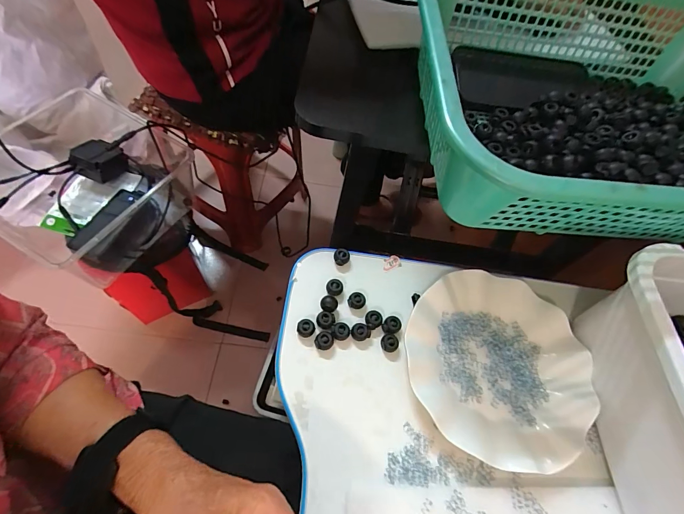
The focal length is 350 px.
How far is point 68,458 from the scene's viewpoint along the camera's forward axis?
0.254 meters

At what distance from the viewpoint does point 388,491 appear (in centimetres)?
29.5

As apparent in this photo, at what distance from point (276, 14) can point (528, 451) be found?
2.423 feet

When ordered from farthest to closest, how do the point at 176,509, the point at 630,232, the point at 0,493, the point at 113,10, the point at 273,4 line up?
the point at 273,4 → the point at 113,10 → the point at 630,232 → the point at 0,493 → the point at 176,509

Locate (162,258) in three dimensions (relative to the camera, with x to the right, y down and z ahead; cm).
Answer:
(-36.7, 0.4, 71.6)

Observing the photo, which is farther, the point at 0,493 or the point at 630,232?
the point at 630,232

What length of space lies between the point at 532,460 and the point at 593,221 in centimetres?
20.8

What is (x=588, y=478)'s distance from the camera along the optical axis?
0.326 meters

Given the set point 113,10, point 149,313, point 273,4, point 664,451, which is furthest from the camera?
point 149,313

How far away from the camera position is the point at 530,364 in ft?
1.172

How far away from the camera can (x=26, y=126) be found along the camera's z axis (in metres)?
1.131

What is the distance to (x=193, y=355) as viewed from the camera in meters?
0.965

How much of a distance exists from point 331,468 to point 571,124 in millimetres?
403

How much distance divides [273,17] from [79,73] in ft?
2.668

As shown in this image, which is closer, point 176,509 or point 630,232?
point 176,509

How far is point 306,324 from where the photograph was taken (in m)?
0.347

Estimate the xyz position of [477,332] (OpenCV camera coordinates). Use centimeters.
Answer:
(14.2, 8.0, 36.9)

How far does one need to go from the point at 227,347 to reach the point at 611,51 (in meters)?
0.987

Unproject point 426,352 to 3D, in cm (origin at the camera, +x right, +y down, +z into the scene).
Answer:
(8.4, 9.5, 34.9)

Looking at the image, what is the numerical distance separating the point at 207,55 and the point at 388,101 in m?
0.373

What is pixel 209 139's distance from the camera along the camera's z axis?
2.479ft

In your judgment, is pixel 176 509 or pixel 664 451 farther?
pixel 664 451

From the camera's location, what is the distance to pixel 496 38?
1.354 ft
